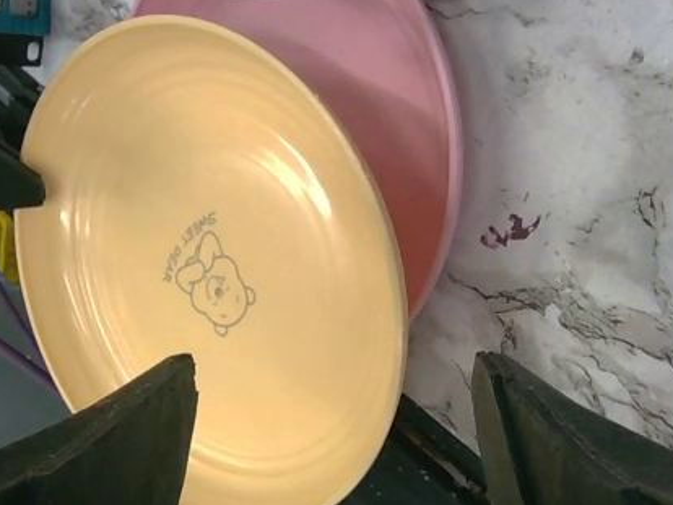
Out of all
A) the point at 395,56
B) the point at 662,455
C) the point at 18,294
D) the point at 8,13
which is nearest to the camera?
the point at 662,455

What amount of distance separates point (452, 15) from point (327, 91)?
6.2 centimetres

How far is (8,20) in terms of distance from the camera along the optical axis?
15.37 inches

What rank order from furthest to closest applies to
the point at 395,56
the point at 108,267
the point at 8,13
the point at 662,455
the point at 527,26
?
the point at 8,13
the point at 108,267
the point at 395,56
the point at 527,26
the point at 662,455

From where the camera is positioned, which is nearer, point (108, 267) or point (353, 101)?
point (353, 101)

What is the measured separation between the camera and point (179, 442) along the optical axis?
13.3cm

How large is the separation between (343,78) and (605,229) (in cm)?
12.0

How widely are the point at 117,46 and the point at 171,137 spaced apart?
0.038 m

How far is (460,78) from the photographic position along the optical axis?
0.778 ft

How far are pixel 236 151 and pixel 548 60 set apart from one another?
0.379 ft

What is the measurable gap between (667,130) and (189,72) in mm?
165

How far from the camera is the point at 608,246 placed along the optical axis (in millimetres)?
212

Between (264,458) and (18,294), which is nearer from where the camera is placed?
(264,458)

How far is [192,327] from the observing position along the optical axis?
277 mm

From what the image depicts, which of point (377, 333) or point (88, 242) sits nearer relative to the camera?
point (377, 333)

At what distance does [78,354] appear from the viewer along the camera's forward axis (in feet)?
0.986

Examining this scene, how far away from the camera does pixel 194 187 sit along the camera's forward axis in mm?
260

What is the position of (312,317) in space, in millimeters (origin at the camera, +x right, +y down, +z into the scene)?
(-9, 24, 237)

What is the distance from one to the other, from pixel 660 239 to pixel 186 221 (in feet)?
0.589

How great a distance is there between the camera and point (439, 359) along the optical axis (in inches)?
10.45

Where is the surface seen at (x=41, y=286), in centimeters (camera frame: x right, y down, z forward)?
(-13.6, 1.6, 29.8)

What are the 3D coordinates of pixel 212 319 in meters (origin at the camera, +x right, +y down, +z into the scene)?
(-0.052, 0.028, 0.270)

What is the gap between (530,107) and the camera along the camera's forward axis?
222 mm
